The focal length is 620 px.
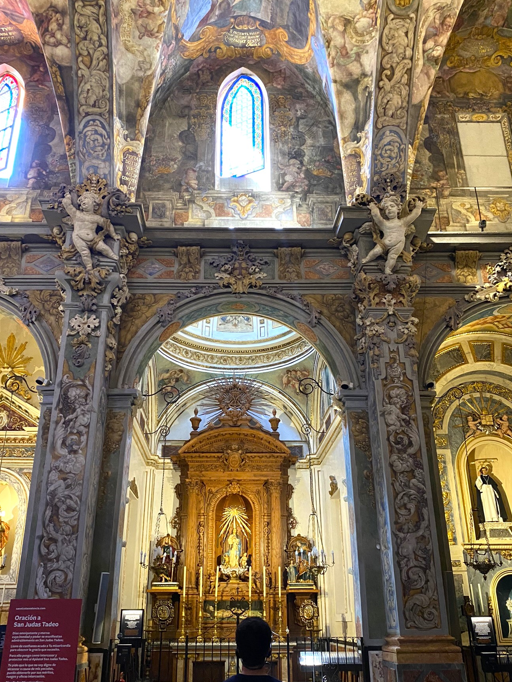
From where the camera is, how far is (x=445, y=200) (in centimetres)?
1096

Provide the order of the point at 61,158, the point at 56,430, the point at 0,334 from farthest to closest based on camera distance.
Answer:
the point at 0,334, the point at 61,158, the point at 56,430

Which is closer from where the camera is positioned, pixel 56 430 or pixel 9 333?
pixel 56 430

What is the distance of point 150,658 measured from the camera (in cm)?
868

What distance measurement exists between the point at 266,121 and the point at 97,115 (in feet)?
11.7

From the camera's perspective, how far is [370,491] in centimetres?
867

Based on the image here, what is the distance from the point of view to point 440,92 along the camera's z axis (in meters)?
12.1

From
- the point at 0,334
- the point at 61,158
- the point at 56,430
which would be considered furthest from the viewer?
the point at 0,334

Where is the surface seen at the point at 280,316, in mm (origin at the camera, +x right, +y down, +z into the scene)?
(405, -392, 10159)

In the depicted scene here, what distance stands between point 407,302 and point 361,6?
4.76 metres

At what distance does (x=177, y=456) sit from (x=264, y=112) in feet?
28.7

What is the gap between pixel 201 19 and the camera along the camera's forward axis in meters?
11.4

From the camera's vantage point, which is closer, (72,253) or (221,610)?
(72,253)

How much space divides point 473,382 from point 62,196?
29.8ft

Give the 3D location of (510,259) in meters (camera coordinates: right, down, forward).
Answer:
(4.19, -1.34, 10.24)

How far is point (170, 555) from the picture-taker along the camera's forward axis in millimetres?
14900

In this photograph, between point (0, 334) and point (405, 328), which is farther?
point (0, 334)

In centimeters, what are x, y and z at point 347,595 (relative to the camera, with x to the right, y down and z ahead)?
(199, 554, 1330)

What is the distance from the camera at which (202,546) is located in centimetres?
1528

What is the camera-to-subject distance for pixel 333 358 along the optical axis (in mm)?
9592

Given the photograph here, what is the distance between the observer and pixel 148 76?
1013 centimetres

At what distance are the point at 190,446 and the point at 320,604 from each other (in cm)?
505

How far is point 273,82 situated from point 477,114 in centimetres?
395
